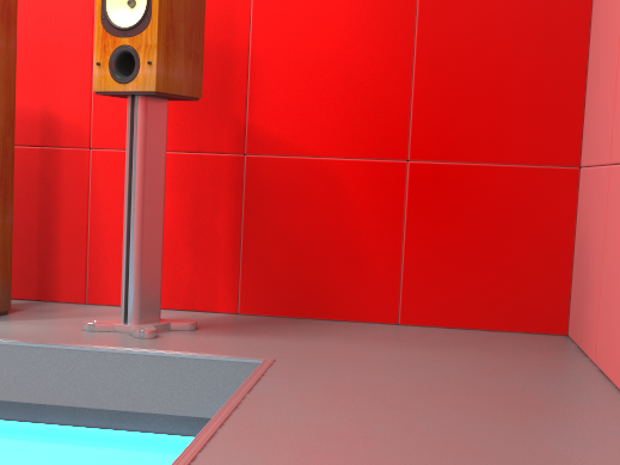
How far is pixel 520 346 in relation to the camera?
117 inches

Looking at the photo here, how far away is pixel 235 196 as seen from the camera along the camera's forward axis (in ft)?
10.8

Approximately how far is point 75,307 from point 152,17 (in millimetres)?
1022

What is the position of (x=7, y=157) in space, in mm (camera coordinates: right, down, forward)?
(-872, -218, 3010)

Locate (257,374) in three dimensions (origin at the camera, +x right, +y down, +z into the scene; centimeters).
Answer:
(-12, 31, 232)

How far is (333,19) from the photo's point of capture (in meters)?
3.25

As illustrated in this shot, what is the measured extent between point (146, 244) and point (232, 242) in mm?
502

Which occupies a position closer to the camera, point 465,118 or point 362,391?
point 362,391

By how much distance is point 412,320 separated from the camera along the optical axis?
3267mm

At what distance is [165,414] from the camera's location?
255 cm

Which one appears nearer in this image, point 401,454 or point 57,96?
point 401,454

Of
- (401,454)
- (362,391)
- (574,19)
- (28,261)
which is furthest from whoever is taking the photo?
(28,261)

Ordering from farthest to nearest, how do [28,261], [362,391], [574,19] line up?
1. [28,261]
2. [574,19]
3. [362,391]

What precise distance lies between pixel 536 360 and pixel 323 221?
0.84 metres

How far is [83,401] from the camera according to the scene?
2569 mm

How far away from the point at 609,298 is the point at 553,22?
38.5 inches

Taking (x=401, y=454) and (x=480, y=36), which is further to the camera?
(x=480, y=36)

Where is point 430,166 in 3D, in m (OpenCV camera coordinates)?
(0.36, -0.20, 3.24)

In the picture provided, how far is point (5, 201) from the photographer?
301cm

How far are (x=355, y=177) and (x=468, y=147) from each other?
35 cm

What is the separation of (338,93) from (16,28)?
3.20 ft

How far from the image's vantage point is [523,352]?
113 inches

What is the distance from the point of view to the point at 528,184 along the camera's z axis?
3.21m
